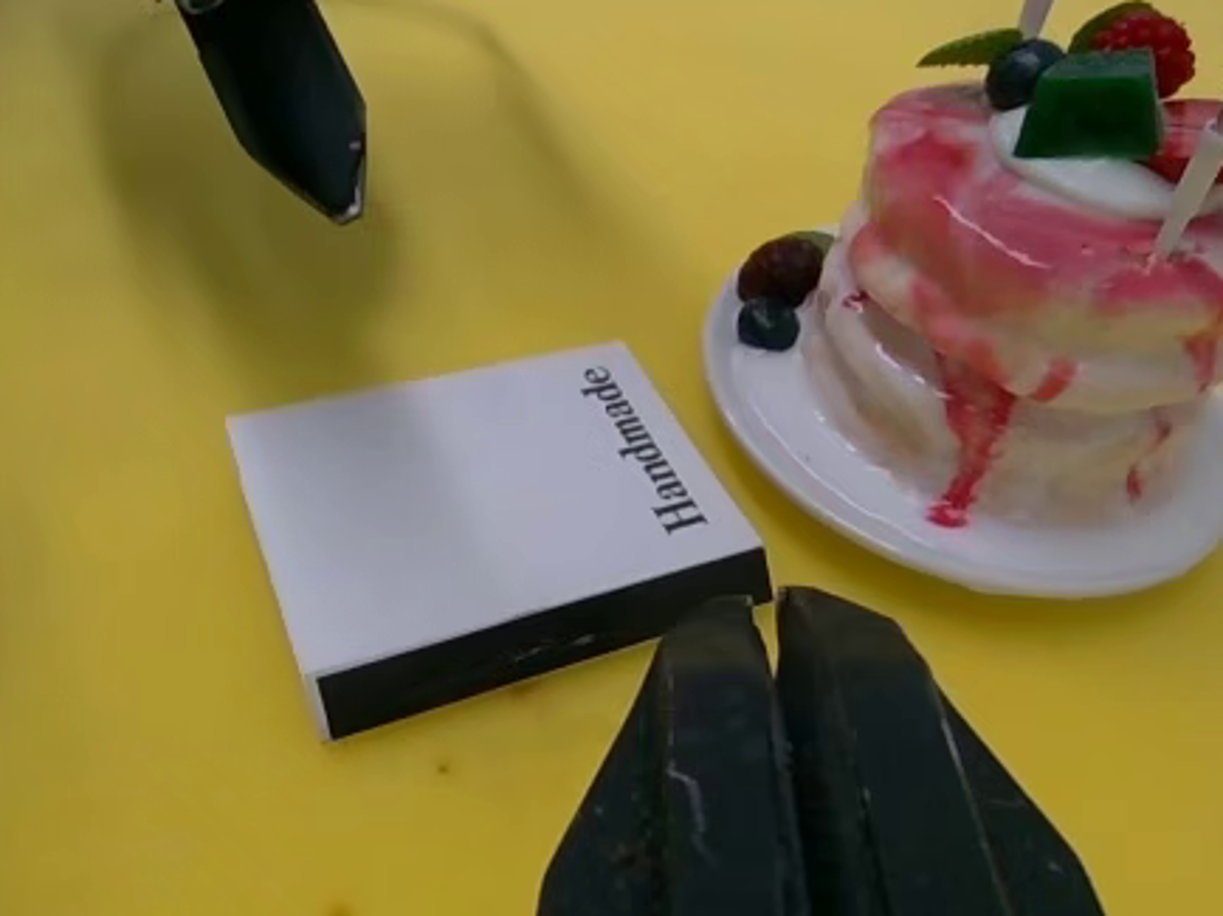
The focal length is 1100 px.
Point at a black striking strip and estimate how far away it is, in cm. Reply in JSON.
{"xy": [429, 677], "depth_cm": 18.5}
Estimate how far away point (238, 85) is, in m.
0.221
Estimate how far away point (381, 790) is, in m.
0.176
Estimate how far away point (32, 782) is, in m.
0.168
